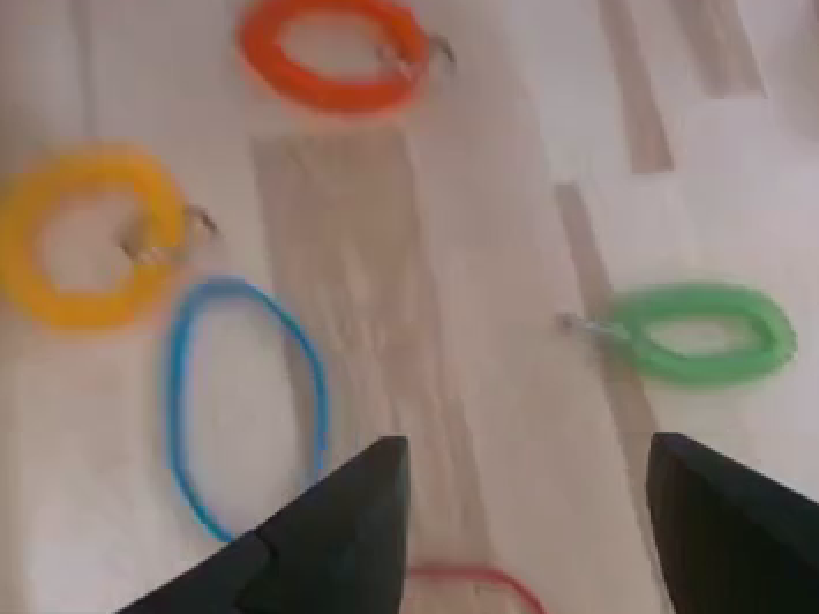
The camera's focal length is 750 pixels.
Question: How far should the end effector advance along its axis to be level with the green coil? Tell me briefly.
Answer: 12 centimetres along the approach axis.

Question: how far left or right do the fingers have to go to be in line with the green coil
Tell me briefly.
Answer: It's 6 centimetres to the right.

